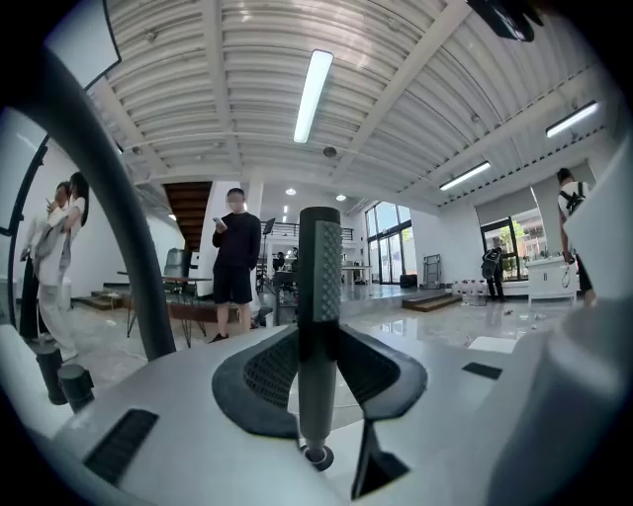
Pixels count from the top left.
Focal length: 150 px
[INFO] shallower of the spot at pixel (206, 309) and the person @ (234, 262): person @ (234, 262)
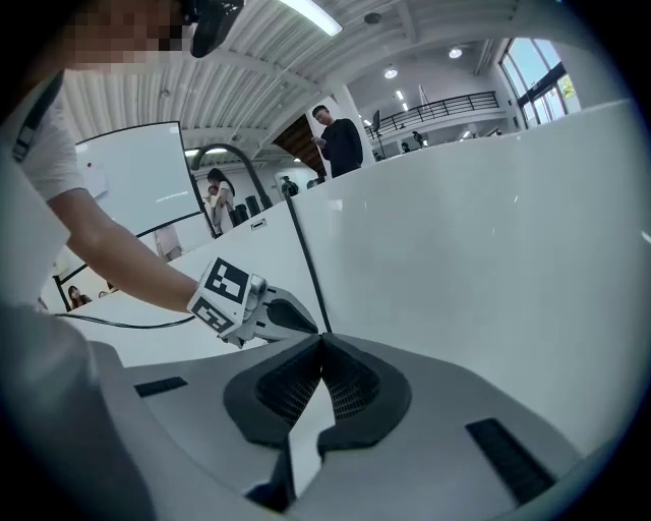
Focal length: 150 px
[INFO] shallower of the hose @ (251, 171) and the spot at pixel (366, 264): spot at pixel (366, 264)
